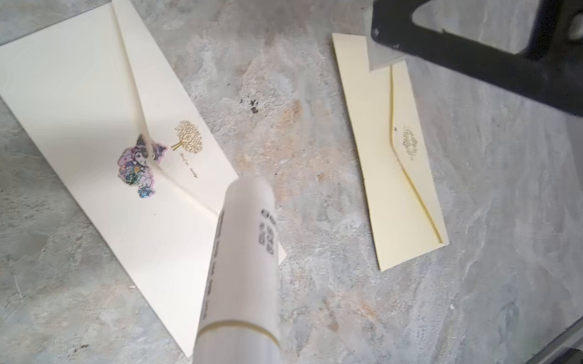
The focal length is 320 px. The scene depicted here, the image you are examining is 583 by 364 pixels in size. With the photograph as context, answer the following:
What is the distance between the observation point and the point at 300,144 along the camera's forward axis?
300 millimetres

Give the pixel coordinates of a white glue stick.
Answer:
(242, 281)

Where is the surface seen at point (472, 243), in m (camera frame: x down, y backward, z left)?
(0.072, -0.437, -0.207)

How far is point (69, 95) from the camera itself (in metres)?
0.188

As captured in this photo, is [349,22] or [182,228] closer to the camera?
[182,228]

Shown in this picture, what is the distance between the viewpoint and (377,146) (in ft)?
1.172

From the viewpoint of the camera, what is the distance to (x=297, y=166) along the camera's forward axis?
294mm

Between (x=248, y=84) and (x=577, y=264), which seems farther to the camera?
(x=577, y=264)

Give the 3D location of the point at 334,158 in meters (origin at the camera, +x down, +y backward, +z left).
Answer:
(-0.019, -0.323, -0.036)

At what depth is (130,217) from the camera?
19.8 cm

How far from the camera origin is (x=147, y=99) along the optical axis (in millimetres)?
220

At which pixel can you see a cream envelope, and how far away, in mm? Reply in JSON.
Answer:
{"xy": [81, 109], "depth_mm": 191}

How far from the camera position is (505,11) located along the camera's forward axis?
58.4 cm

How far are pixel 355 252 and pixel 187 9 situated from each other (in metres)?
0.246

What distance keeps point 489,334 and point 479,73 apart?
1.260 feet

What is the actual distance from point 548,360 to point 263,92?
0.497 meters

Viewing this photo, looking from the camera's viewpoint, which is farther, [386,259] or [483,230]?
[483,230]

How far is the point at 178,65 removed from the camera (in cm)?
24.1

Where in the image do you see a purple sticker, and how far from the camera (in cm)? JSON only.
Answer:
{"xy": [138, 166], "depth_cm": 20.8}

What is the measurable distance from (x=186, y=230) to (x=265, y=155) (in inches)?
3.63
